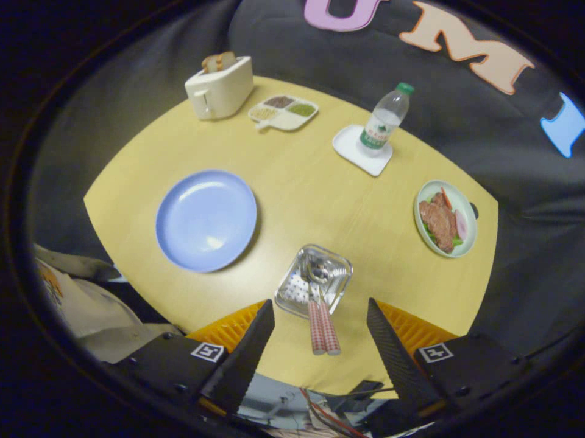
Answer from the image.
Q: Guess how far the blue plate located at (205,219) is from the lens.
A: Approximately 36.1 centimeters.
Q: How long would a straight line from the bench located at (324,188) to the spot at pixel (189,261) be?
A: Looks like 30.7 centimeters.
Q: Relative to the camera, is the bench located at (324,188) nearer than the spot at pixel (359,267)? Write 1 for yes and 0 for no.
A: 0
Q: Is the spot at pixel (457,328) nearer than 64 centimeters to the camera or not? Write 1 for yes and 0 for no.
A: 1
